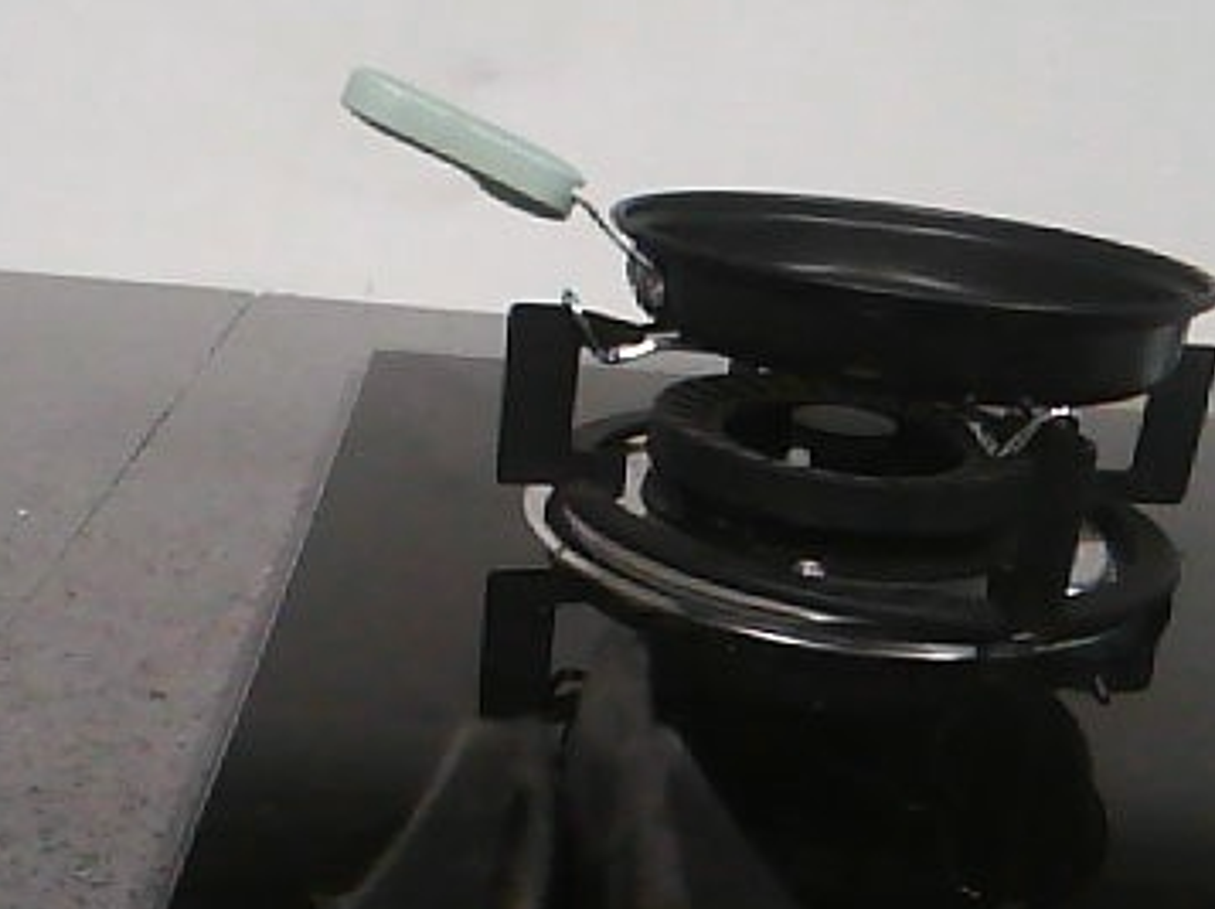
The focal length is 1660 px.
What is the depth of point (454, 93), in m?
0.713
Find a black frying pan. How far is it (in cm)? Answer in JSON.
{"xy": [927, 301], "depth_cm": 38.2}
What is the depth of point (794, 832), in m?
0.324
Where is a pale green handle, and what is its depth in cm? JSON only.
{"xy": [519, 171], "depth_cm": 39.6}
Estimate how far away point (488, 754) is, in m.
0.117
